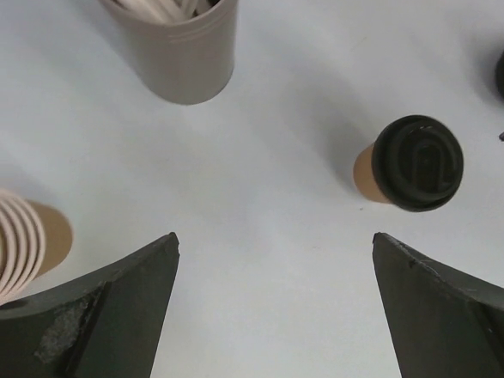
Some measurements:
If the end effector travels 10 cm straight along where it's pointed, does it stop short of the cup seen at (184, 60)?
yes
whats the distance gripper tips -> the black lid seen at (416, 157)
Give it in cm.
Around 19.7 cm, I'd say.
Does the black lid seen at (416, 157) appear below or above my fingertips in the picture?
The black lid seen at (416, 157) appears above the fingertips in the picture.
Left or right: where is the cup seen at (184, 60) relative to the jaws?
Going by the photo, left.
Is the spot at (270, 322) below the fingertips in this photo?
Yes.
